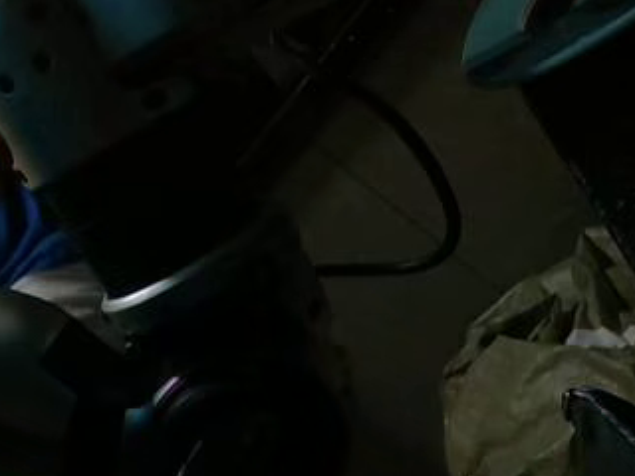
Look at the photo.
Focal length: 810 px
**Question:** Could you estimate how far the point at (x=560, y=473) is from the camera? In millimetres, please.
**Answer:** 854

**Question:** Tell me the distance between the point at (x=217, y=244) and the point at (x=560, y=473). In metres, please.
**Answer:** 0.720

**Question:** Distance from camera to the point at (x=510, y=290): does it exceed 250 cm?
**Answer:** no

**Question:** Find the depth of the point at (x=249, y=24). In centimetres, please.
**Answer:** 23.7

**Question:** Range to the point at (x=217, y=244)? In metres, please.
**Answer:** 0.251

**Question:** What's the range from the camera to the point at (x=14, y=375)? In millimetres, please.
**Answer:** 259

